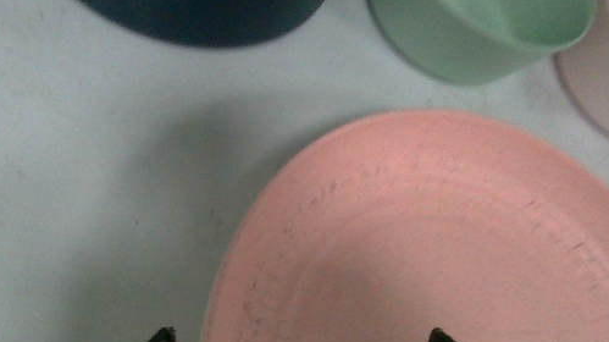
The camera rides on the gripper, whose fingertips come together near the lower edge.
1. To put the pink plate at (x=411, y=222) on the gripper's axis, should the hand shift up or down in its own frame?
Down.
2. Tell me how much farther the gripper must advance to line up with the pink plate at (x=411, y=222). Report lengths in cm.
Approx. 10.2cm.
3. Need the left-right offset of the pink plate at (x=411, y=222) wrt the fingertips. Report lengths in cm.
Right 6.1cm.
